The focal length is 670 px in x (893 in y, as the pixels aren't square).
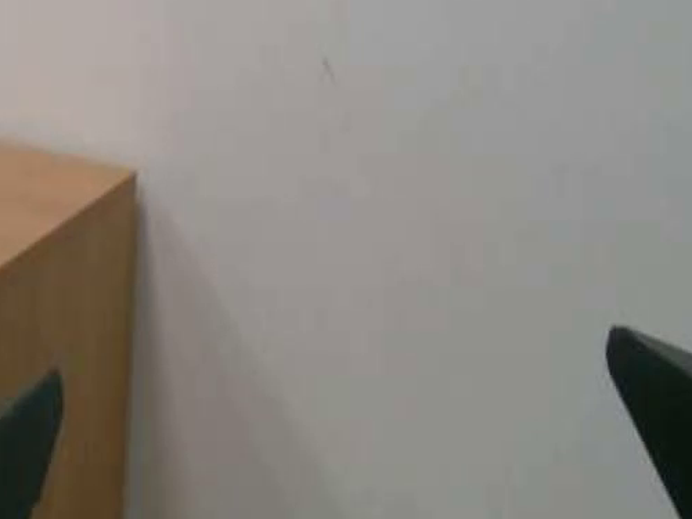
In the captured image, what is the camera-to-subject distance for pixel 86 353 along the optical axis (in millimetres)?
547

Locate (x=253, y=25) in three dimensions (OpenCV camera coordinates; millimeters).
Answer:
(-88, -164, 629)

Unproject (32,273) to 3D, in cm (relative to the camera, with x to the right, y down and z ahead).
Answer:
(-20.9, 0.7, 42.6)

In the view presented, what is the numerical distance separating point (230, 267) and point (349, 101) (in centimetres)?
17.2

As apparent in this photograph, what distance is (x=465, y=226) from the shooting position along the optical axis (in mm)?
667

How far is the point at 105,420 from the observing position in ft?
2.046

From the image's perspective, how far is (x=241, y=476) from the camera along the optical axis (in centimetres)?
72.8

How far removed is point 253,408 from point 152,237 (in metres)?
0.174

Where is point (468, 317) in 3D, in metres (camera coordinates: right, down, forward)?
(0.121, 0.045, 0.687)

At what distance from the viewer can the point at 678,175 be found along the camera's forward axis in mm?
656

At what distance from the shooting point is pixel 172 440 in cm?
72.0

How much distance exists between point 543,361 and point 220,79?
0.385m

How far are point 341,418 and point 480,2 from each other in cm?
33.8

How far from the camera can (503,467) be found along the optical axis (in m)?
0.722

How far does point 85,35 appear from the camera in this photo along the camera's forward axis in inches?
24.84

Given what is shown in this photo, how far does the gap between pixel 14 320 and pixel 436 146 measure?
398mm

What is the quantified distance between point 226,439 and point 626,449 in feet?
1.383

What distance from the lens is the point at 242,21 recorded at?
62.9 cm
